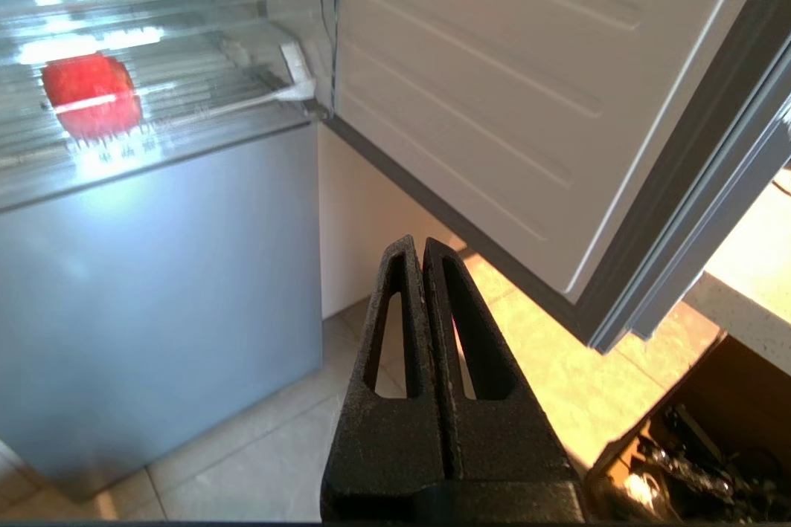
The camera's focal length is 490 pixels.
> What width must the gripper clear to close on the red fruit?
approximately 0.071 meters
